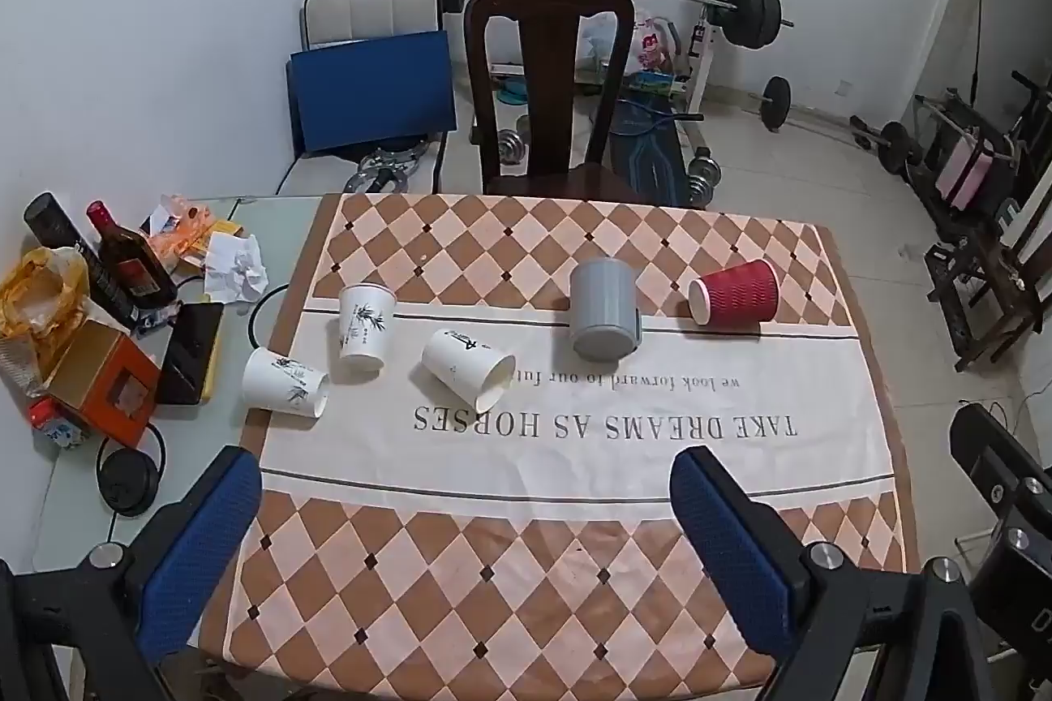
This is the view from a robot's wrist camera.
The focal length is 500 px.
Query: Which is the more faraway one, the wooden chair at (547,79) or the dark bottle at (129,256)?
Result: The wooden chair sits farther back.
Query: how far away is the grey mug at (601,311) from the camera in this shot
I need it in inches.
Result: Roughly 22.3 in from the viewpoint.
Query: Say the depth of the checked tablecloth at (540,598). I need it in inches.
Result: 17.4 in from the camera.
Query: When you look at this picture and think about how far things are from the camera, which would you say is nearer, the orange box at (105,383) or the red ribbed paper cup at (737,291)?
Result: The closer one is the orange box.
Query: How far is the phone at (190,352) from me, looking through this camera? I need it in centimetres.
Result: Its depth is about 61.0 cm.
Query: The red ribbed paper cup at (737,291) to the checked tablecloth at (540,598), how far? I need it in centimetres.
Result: Estimated: 44.7 cm.
